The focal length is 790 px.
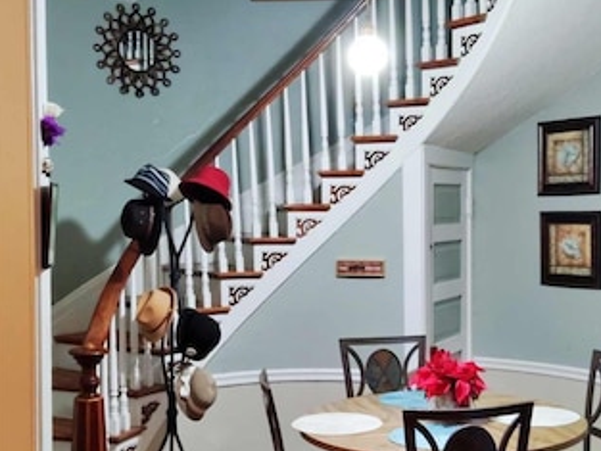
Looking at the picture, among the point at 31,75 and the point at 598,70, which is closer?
the point at 31,75

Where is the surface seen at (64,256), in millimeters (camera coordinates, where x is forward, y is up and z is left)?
(5010, -196, 1498)

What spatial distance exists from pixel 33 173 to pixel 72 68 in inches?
116

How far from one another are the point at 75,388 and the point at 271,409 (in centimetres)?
132

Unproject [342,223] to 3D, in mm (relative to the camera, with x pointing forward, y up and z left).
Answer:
(4395, 10, -235)

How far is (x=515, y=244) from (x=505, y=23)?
145 cm

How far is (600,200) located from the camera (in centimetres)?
423

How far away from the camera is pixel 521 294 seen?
15.6ft

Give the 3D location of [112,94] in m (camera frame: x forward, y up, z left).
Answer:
(5.19, 0.85, 1.23)

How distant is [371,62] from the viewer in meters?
4.25

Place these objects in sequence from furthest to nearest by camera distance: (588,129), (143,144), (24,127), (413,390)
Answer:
(143,144) → (588,129) → (413,390) → (24,127)

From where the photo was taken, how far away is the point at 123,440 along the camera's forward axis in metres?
3.62

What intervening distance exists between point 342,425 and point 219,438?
1.37 metres

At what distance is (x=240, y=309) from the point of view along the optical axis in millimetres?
4324

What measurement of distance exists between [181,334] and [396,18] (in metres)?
2.42

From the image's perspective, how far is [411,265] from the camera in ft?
14.3

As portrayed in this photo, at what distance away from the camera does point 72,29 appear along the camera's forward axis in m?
5.06

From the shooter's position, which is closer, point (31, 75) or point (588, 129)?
point (31, 75)

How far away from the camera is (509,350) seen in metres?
4.81

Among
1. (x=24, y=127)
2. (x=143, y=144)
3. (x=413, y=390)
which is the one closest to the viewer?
(x=24, y=127)

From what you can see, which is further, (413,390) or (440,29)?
(440,29)

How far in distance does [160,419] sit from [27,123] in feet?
6.98

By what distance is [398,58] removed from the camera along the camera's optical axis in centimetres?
464
